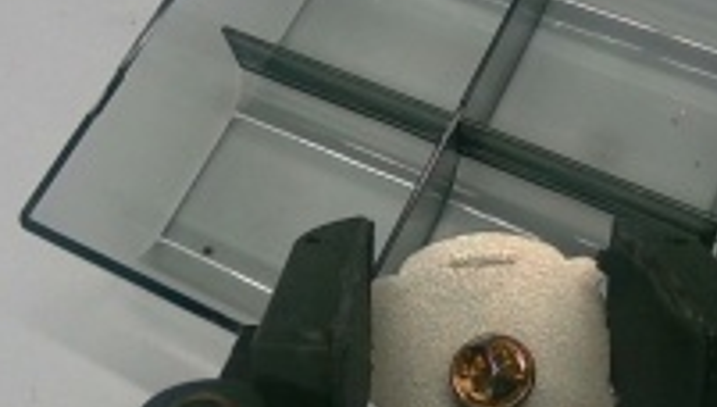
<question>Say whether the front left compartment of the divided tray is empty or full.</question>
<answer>It is empty apart from a tiny dark speck.</answer>
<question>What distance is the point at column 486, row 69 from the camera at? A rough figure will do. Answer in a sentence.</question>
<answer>That's 17 centimetres.</answer>
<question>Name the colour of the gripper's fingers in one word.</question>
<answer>Black</answer>
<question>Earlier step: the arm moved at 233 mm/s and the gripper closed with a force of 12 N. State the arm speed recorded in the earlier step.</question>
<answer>The arm moved at 233 mm/s.</answer>
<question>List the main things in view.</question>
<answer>Clear divided tray, dark gripper fingers, pale object with a coppery screw-like piece, pale surface</answer>
